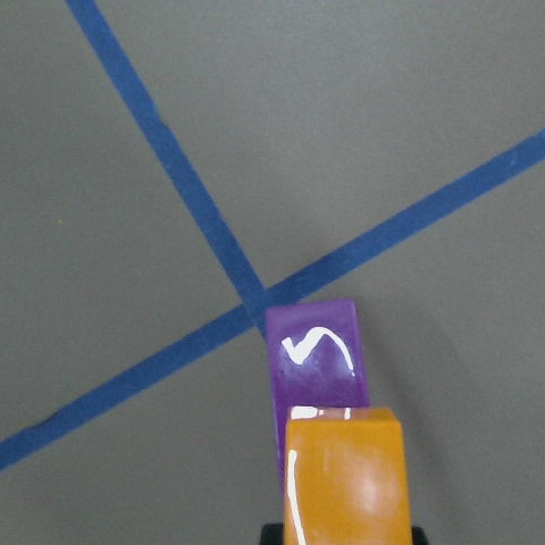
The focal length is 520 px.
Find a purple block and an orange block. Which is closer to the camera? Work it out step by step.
Purple block: pixel (316, 352), depth ≈ 17.4 cm
Orange block: pixel (344, 477), depth ≈ 13.6 cm
Compare the depths: 13.6 < 17.4
Closer to the camera: orange block
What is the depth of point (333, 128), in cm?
20.0
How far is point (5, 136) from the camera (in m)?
0.208
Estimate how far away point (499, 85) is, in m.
0.196
